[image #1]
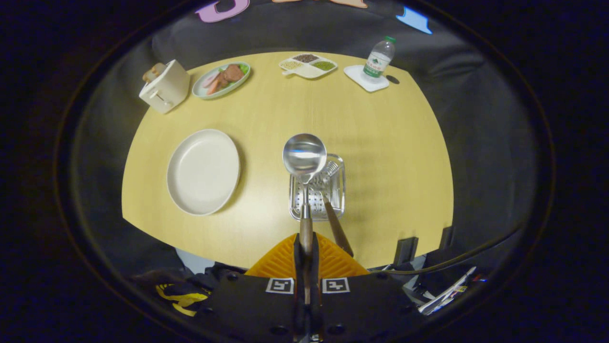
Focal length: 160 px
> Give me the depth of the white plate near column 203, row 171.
30.2 cm
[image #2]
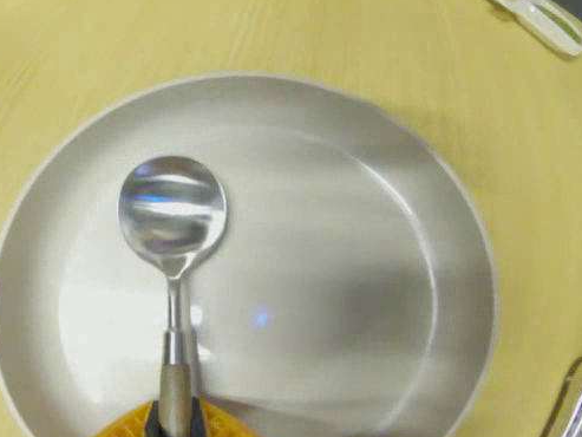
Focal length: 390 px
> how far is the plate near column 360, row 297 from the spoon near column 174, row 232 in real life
8.4 cm
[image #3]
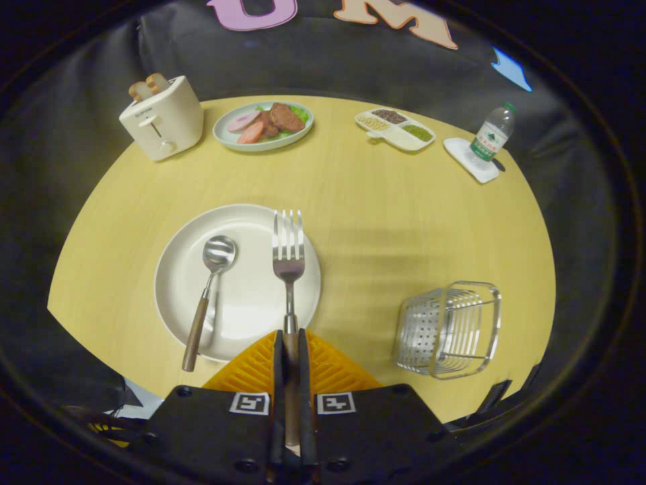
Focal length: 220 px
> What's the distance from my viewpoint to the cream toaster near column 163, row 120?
27.1 cm
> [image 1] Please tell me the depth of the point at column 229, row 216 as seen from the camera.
28.0 cm
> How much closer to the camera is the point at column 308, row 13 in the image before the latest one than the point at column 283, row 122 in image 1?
11.5 cm
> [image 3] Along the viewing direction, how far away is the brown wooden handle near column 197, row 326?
19.3 cm
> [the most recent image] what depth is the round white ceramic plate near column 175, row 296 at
22.6 cm
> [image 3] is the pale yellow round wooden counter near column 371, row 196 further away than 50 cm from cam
no
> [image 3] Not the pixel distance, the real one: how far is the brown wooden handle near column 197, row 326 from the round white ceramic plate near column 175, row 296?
6.7 cm
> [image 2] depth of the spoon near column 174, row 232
14.8 cm
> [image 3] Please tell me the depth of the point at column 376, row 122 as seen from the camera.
41.3 cm
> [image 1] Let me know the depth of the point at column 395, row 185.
30.7 cm
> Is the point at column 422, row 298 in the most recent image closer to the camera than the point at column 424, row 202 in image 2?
no
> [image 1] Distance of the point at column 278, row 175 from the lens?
30.8 cm
